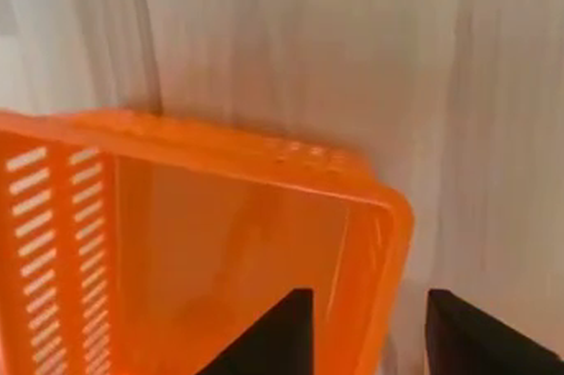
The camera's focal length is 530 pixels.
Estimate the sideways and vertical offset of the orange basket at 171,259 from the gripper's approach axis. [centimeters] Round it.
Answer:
left 7 centimeters, down 3 centimeters
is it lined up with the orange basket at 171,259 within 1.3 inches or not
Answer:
no
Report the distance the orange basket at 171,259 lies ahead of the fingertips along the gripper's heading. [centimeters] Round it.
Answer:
10 centimeters
